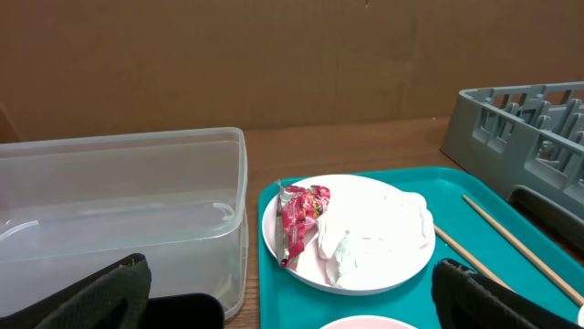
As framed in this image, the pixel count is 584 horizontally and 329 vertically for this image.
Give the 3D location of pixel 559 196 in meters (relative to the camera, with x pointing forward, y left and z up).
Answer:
(0.323, -0.294, -0.033)

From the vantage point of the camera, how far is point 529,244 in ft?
1.027

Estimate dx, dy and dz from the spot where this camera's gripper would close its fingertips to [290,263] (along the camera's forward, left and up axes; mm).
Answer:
(183, 1, -58)

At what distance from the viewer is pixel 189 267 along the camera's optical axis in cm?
21.8

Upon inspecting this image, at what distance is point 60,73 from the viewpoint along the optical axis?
1.728 feet

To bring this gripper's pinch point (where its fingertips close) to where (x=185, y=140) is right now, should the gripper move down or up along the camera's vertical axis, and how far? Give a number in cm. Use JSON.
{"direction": "up", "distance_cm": 6.4}

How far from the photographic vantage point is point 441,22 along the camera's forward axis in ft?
1.822

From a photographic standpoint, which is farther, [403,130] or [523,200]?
[403,130]

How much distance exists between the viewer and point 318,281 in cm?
27.4

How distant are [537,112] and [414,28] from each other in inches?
10.22

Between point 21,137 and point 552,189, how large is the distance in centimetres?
86.7

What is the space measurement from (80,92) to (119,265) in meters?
0.604

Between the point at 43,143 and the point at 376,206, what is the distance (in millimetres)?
397

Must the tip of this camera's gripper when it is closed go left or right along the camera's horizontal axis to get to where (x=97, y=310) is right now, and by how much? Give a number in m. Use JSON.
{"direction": "left", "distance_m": 0.046}

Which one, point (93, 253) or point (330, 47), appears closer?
point (93, 253)

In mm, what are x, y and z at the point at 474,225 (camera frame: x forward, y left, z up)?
(346, -214, -70)

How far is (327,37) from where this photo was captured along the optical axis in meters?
0.543

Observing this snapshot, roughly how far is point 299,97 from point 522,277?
0.447 m

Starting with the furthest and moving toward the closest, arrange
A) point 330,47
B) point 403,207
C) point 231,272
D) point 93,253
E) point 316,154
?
1. point 330,47
2. point 316,154
3. point 403,207
4. point 231,272
5. point 93,253

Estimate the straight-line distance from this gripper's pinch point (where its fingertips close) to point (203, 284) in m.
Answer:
0.165

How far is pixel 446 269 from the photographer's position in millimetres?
89

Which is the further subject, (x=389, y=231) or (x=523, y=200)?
(x=523, y=200)

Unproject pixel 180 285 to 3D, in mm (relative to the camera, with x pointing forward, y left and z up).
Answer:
(227, 87, -92)

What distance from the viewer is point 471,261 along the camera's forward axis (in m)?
0.295

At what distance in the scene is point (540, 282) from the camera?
27.6 cm

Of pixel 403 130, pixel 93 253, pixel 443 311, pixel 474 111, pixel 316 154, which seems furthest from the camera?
pixel 403 130

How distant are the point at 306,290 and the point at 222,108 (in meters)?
0.416
